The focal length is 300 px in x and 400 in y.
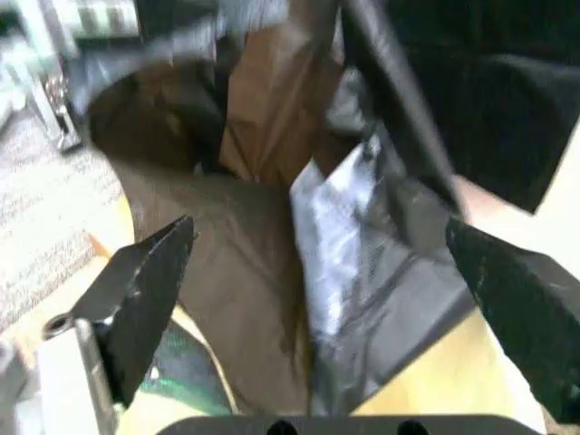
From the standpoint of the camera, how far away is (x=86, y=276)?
24.70 inches

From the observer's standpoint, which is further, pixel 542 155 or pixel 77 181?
pixel 77 181

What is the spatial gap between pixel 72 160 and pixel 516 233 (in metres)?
1.218

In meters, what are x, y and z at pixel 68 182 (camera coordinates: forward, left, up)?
(0.905, 0.675, 0.087)

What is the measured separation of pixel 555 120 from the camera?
0.283 m

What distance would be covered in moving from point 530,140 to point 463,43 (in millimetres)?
102

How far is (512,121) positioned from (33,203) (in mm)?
1095

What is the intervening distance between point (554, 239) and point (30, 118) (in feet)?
5.703

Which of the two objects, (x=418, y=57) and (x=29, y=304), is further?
(x=29, y=304)

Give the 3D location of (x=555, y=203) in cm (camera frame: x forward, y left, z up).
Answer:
(34.1, -31.4, 1.4)

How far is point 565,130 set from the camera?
0.282 metres

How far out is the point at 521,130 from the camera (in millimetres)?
301

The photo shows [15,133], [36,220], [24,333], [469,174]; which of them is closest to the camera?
[469,174]

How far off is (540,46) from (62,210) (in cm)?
101.2

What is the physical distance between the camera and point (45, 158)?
102.4 centimetres

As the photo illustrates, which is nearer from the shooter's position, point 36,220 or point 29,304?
point 29,304

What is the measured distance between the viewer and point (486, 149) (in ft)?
1.076

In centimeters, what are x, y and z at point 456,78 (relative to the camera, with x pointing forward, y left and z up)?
(31.5, -18.2, 11.4)

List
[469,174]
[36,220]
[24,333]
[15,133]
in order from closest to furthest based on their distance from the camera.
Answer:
[469,174], [24,333], [36,220], [15,133]

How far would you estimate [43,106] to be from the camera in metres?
0.937

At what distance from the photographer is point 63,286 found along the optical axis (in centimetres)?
61.3

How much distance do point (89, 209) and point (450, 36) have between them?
2.886 feet

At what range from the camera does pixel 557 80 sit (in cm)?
27.2
